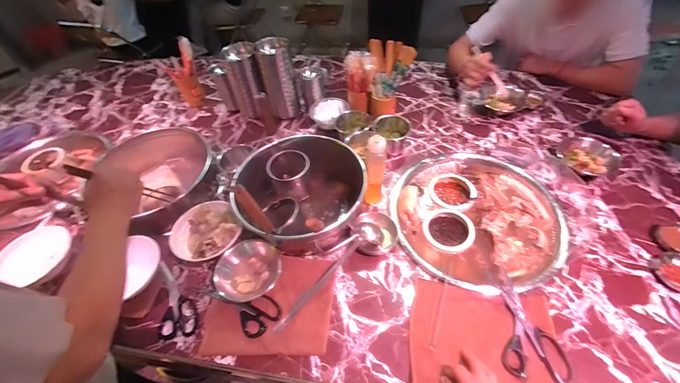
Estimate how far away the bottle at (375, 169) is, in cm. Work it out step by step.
Edges: (378, 134), (371, 204)
Physical size: about 18.7 cm
Size in pixels = sqrt((378 - 371)^2 + (204 - 134)^2) = 70 px
Focal length: about 300 px
Distance from the camera = focal length * physical size / size in pixels = 300 * 18.7 / 70 = 80.1 cm
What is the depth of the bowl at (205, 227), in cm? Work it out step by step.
Edges: (171, 251), (234, 217)
Physical size: about 18.9 cm
Size in pixels = sqrt((234 - 171)^2 + (251 - 217)^2) = 72 px
Distance from the camera = focal length * physical size / size in pixels = 300 * 18.9 / 72 = 78.8 cm
